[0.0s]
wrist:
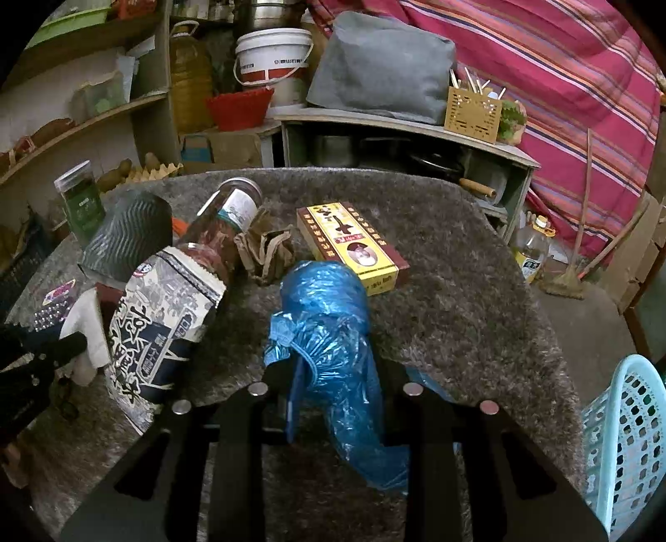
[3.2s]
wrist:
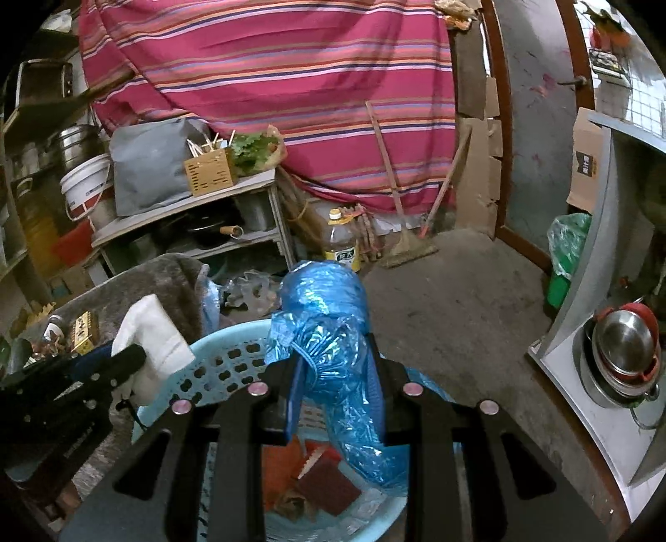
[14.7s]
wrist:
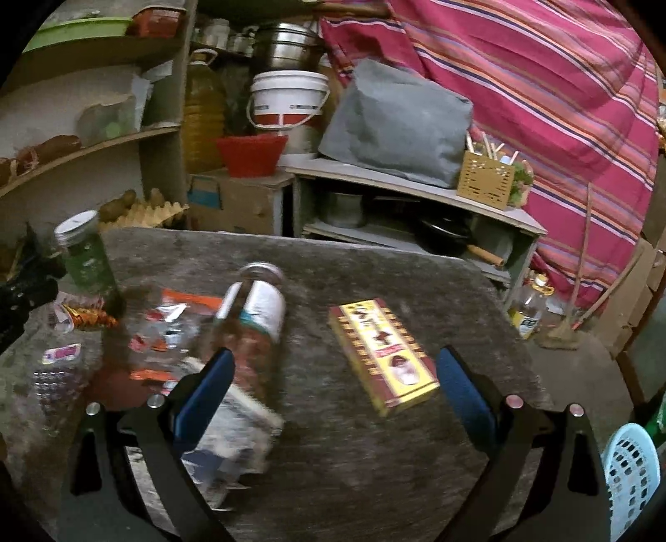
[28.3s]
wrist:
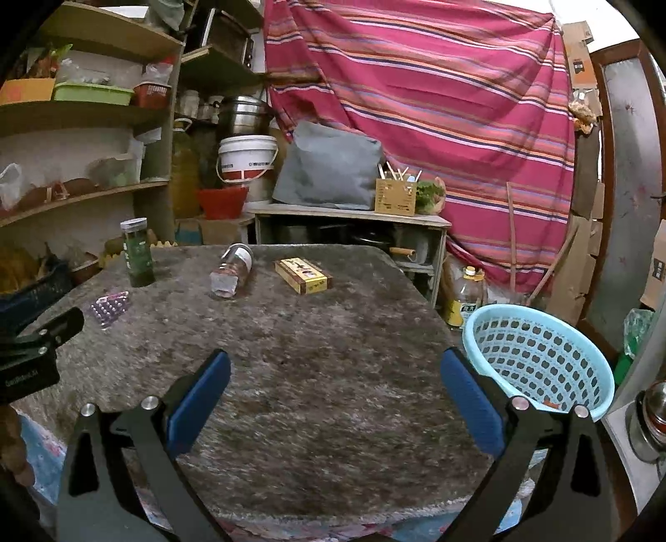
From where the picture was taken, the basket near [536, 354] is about 12.7 inches away.
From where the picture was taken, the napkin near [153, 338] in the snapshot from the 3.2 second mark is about 5.6 inches away.
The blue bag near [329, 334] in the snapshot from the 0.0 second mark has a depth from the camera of 4.0 inches.
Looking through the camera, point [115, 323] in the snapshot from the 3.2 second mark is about 12.2 inches away.
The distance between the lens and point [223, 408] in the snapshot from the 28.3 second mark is 7.0 inches.
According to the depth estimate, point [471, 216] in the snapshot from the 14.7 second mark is 30.4 inches from the camera.
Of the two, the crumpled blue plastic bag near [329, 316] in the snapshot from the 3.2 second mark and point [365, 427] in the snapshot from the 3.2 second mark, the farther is the crumpled blue plastic bag near [329, 316] in the snapshot from the 3.2 second mark.
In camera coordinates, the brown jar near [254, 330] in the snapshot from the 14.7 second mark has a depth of 7.4 inches.
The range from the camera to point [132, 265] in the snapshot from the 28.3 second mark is 14.9 inches.
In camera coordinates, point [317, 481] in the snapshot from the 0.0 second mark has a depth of 3.9 inches.
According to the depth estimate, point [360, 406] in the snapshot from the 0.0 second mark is 3.6 inches from the camera.
